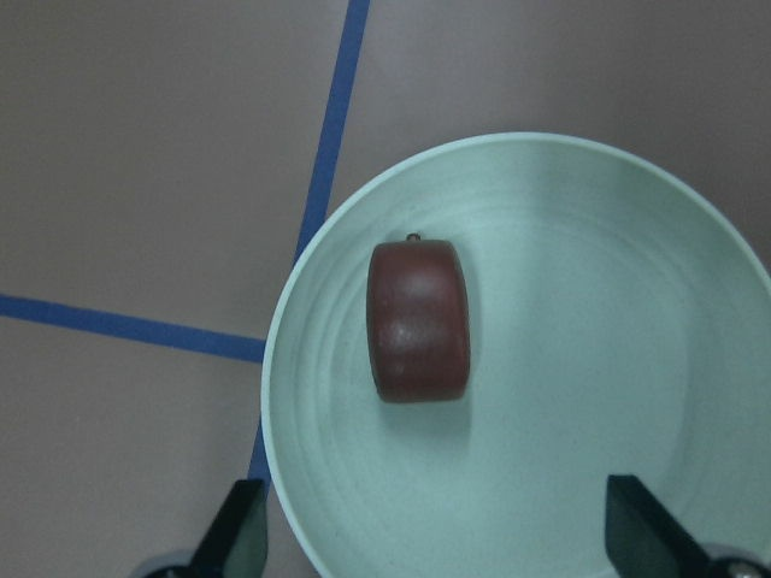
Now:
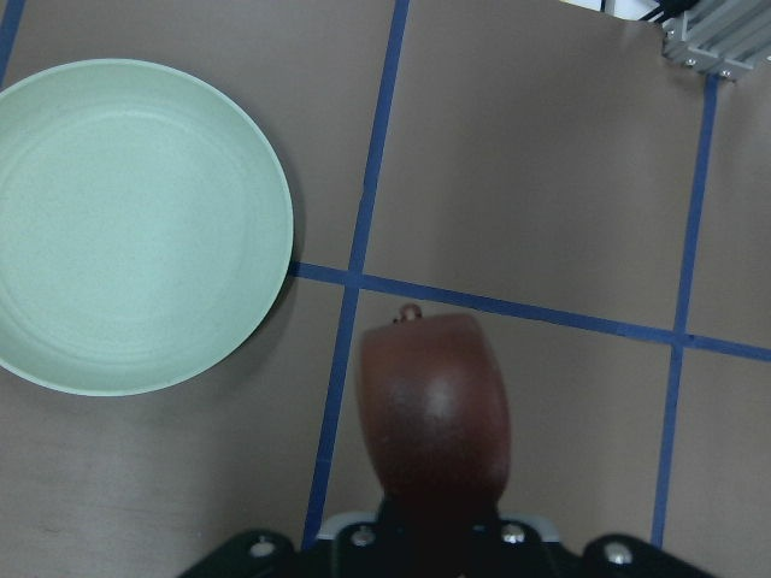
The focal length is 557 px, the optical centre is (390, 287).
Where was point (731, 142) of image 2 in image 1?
out of view
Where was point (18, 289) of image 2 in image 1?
[371, 481]
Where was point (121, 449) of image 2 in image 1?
out of view
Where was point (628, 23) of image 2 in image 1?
out of view
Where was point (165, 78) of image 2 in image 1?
[576, 156]
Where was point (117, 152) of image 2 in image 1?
[494, 268]
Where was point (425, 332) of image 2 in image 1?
moved
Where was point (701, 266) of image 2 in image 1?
out of view
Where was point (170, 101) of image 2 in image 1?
[573, 189]
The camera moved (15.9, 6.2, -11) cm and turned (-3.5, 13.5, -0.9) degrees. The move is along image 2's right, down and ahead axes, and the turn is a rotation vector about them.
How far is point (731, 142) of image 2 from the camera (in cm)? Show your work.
In image 1: out of view, so can't triangulate
Depth ≈ 43.8 cm
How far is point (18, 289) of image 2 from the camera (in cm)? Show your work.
In image 1: (371, 481)
Lens distortion: small
With the camera's turn undone = (371, 481) rotated by (3.5, -13.5, 0.9) degrees = (235, 448)
Disparity in x = 235 - 18 = 217 px
Pixels from centre = 235 - 390 = -155 px
Depth = (focal length · move right - pixels from centre · move ahead) / disparity = (557 · 15.9 - (-155) · (-11)) / 217 = (8856.3 - 1705) / 217 = 7151.3 / 217 = 33.0 cm
